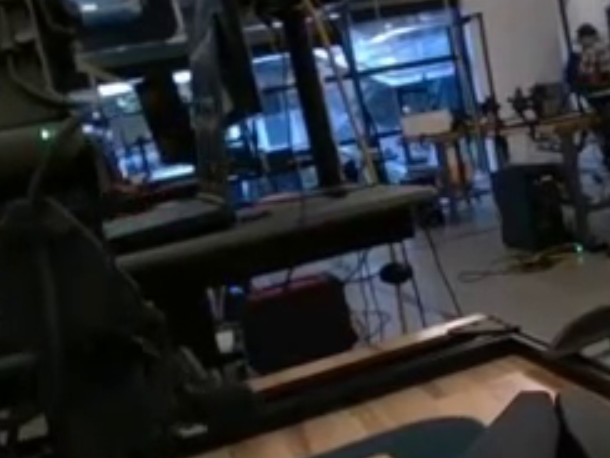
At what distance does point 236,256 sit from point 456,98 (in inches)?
187.80

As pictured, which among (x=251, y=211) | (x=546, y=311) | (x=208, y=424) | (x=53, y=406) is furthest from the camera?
(x=546, y=311)

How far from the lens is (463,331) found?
0.848 metres

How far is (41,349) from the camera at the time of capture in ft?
1.434

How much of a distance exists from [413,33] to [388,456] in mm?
5321

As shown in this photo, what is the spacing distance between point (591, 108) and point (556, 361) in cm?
465.6

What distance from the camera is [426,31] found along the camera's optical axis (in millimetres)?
5668

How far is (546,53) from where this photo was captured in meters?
5.610

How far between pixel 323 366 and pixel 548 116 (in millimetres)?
4818

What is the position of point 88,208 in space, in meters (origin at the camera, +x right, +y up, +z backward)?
(-0.125, 0.011, -0.520)

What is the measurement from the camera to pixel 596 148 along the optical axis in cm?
521.2

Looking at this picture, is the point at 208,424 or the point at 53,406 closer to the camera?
the point at 53,406

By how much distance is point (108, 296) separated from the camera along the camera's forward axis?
45.6cm

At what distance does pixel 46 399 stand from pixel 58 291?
0.058 meters

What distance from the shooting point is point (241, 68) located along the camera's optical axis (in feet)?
4.100

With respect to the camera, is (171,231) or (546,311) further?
(546,311)

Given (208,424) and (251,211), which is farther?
(251,211)

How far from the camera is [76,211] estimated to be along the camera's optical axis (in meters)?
0.514

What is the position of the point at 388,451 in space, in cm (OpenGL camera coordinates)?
(6.7, -17.8, -63.7)

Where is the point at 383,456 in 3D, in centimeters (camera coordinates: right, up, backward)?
(6.2, -17.9, -63.0)

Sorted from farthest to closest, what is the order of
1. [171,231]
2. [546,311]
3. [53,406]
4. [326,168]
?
1. [546,311]
2. [326,168]
3. [171,231]
4. [53,406]

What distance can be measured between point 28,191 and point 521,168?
4733 millimetres

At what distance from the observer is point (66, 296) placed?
44.1 centimetres
